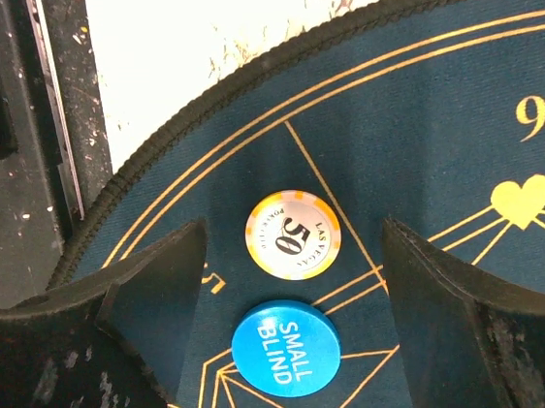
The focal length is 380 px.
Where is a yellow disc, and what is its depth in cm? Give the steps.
Position in the image: (292, 228)
Opposite edges: (245, 235), (340, 235)
Span in the image = 340 − 245 = 95 px
True span ≈ 4.0 cm
Depth = focal length × true span / span in the image = 380 × 4.0 / 95 = 16.0 cm
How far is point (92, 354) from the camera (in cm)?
7.1
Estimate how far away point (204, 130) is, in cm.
15.2
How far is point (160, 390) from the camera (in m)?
0.10
